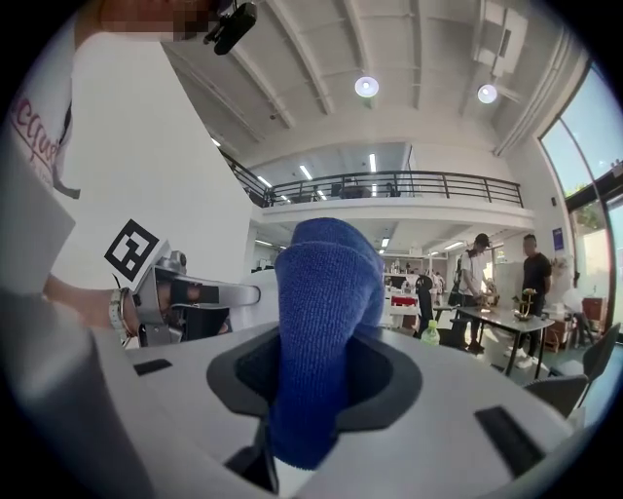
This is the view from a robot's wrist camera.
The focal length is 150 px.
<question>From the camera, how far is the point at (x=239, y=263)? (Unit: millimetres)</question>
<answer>1977 millimetres</answer>
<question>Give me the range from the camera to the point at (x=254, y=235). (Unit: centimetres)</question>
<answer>515.9 centimetres</answer>
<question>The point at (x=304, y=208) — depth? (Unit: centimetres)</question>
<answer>351.6 centimetres</answer>
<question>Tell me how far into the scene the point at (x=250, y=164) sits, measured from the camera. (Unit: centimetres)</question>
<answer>486.8 centimetres</answer>
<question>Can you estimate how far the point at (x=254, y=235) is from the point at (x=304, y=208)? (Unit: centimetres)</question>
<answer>260.1 centimetres</answer>
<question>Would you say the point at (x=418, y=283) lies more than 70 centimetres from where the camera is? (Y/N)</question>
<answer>Y</answer>
